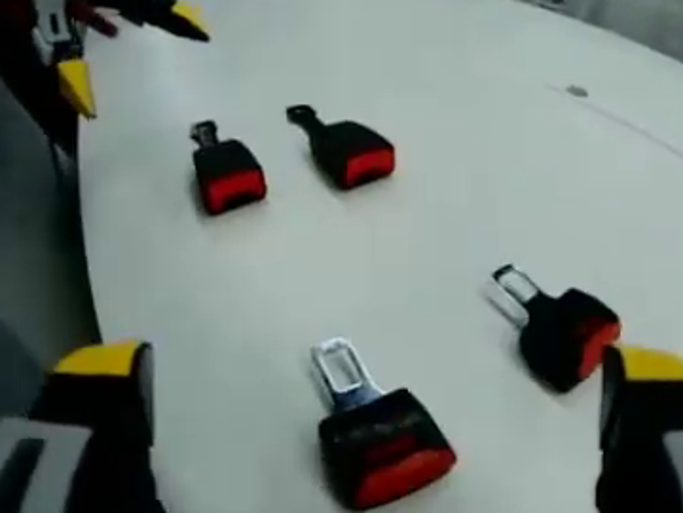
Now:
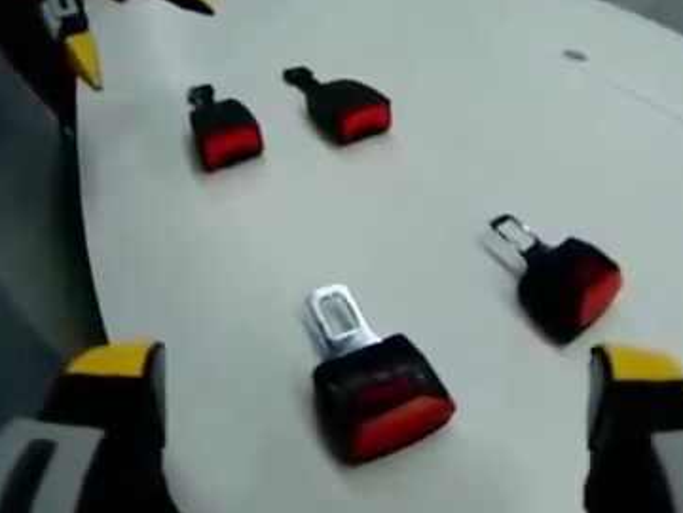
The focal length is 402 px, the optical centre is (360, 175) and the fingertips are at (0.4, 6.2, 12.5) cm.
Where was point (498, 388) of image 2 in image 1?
[500, 438]
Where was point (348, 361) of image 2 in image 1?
[353, 415]
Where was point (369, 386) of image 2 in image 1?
[373, 439]
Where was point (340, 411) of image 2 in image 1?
[345, 462]
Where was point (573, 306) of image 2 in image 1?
[573, 358]
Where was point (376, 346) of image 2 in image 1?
[381, 400]
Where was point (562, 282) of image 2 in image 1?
[562, 334]
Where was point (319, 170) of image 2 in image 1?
[322, 216]
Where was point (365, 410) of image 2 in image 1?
[369, 461]
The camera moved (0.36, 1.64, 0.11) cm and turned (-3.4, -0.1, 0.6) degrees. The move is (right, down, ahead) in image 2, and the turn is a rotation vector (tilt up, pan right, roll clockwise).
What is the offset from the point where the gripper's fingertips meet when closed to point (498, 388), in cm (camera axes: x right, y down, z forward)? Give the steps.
Match in image 1: (500, 438)
Lens distortion: too large to triangulate
Depth by eye: about 16.1 cm
Right of the camera: about 6.4 cm
Down from the camera: about 10.0 cm
From the fingertips = (right, down, depth) - fingertips = (6.4, 10.0, 16.1) - (0.4, 6.2, 12.5) = (6.0, 3.8, 3.6) cm
Is that point where the fingertips would close? no
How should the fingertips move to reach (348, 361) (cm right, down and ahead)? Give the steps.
Match in image 1: (353, 415)
Lens distortion: too large to triangulate
Depth by eye: about 15.2 cm
Right of the camera: about -0.5 cm
Down from the camera: about 7.6 cm
From the fingertips = (right, down, depth) - fingertips = (-0.5, 7.6, 15.2) - (0.4, 6.2, 12.5) = (-0.9, 1.4, 2.7) cm
Is that point where the fingertips would close? no
